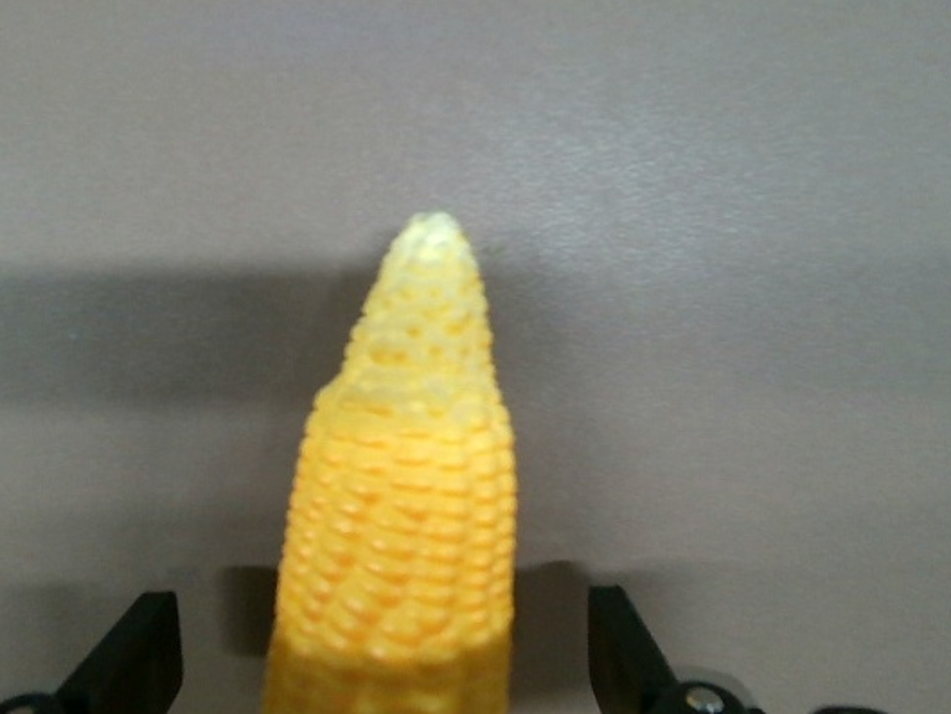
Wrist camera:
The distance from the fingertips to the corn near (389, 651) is 5.0 cm.
